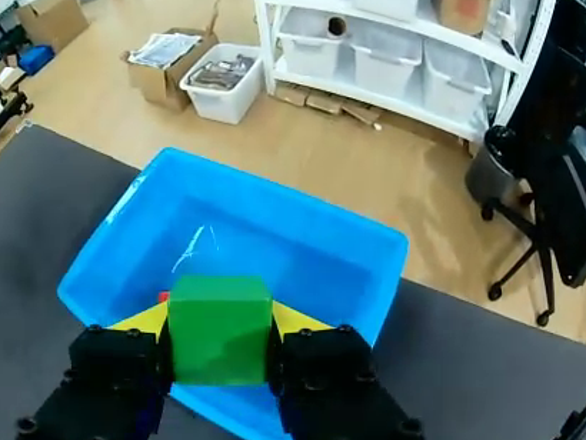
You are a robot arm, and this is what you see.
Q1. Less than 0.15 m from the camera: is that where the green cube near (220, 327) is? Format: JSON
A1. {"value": true}

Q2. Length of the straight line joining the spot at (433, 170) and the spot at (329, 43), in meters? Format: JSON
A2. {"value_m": 0.680}

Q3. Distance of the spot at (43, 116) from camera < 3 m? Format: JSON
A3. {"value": true}

